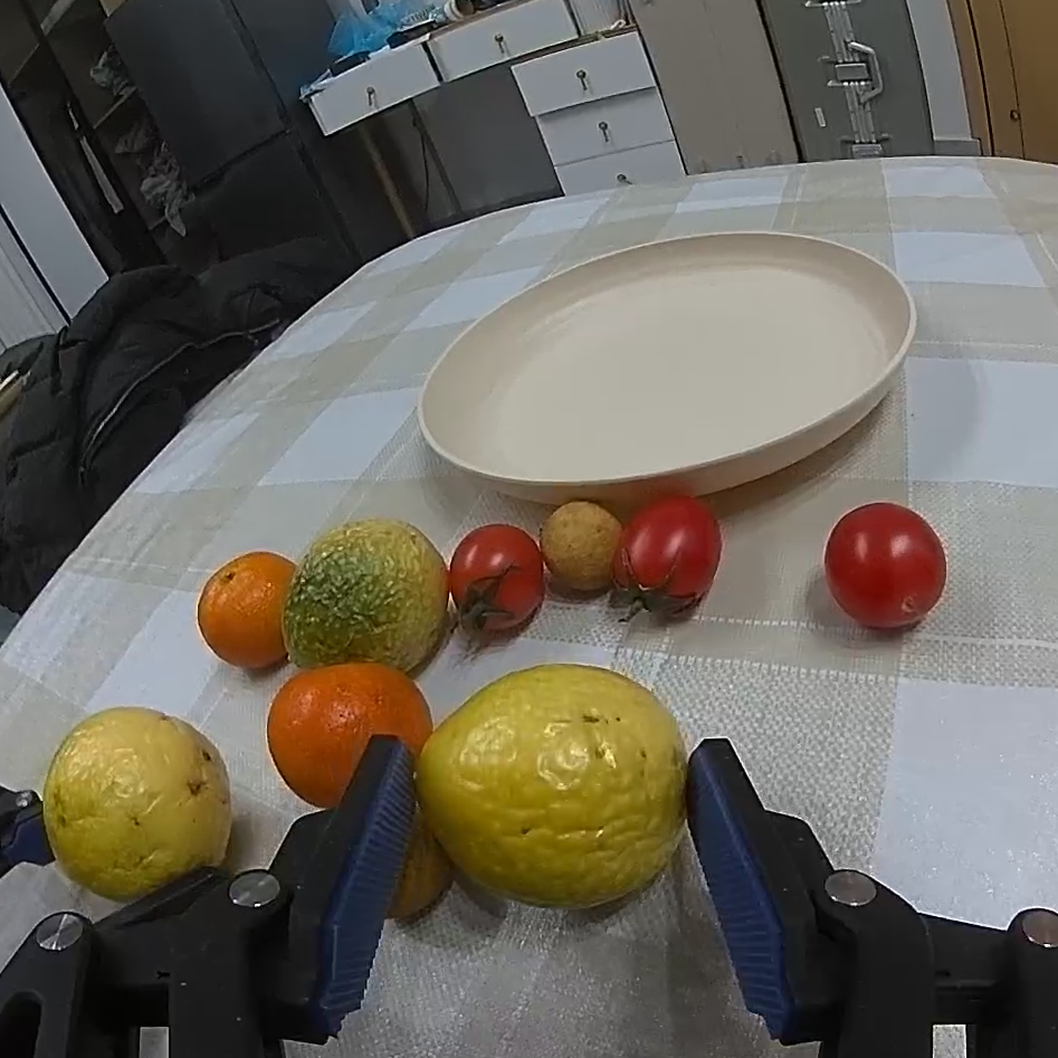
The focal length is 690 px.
(1) Which way in the image would the green-mottled fruit at column 367, row 594 need to slide to cover the small tan round fruit at column 581, row 544, right or left?
Solution: Right.
(2) If this photo were flipped vertically, top to bottom, would the green-mottled fruit at column 367, row 594 be on the left or right side of the small tan round fruit at column 581, row 544?
Solution: Left.
